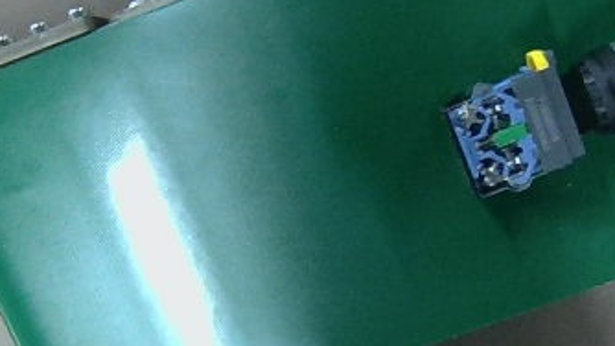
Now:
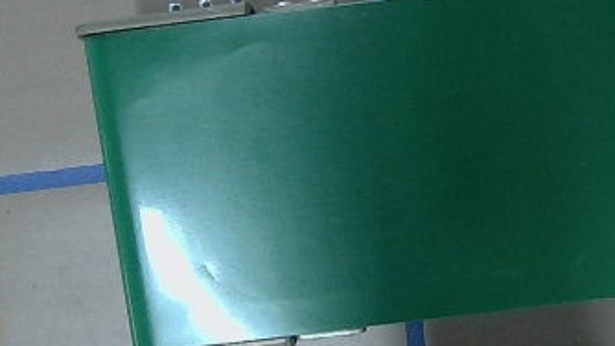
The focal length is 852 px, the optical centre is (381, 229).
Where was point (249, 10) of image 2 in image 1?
[94, 23]
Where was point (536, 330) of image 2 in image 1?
[550, 312]
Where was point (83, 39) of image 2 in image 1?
out of view
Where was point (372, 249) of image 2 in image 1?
[324, 283]
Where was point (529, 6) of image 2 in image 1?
out of view
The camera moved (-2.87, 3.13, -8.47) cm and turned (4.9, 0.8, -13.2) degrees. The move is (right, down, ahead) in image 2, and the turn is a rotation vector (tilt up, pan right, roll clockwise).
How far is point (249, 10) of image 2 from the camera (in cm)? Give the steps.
In image 1: (94, 23)
Lens distortion: small
With the camera's turn undone = (94, 23) rotated by (-4.9, -0.8, 13.2) degrees = (132, 37)
Shift in x = 132 − 249 = -117 px
Pixels from centre = 132 − 381 = -249 px
Depth = (focal length × move right − pixels from centre × move ahead) ÷ shift = (852 × (-2.87) − (-249) × (-8.47)) ÷ (-117) = (-2445.24 − 2109.03) ÷ (-117) = -4554.27 ÷ (-117) = 38.9 cm
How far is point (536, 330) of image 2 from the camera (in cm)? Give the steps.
In image 1: (550, 312)
Lens distortion: small
With the camera's turn undone = (550, 312) rotated by (-4.9, -0.8, 13.2) degrees = (508, 421)
Shift in y = 421 − 330 = 91 px
Pixels from centre = 421 − 229 = 192 px
Depth = (focal length × move down − pixels from centre × move ahead) ÷ shift = (852 × 3.13 − 192 × (-8.47)) ÷ 91 = (2666.76 − (-1626.24)) ÷ 91 = 4293 ÷ 91 = 47.2 cm
